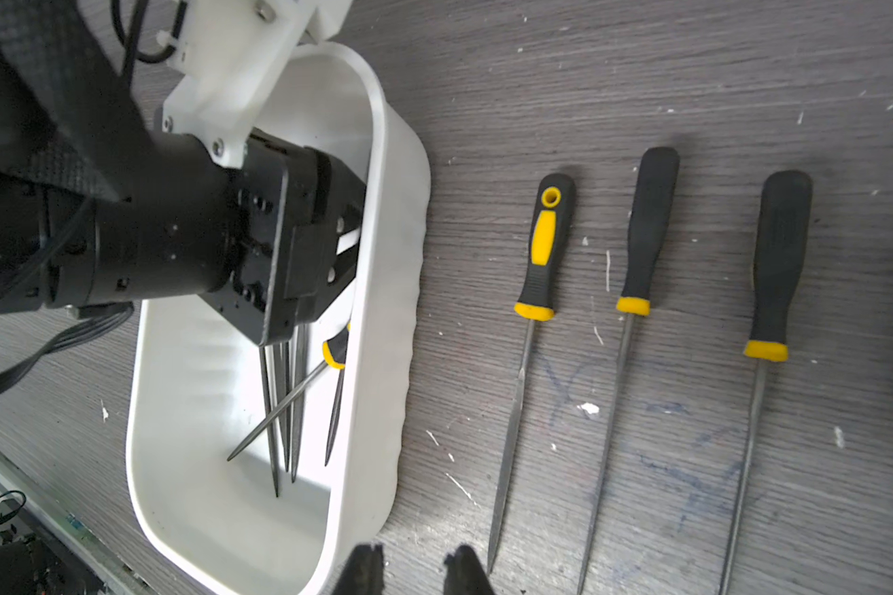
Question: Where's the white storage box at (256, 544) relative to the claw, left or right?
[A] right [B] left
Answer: B

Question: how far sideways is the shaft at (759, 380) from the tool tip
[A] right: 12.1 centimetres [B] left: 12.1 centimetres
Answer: A

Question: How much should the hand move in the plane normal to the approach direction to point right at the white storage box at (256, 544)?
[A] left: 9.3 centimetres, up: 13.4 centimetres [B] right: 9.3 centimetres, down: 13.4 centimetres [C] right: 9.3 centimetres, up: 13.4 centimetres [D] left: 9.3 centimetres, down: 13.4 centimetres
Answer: D

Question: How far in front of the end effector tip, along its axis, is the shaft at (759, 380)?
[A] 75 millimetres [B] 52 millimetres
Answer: A

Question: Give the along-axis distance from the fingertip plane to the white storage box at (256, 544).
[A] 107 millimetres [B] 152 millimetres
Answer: A

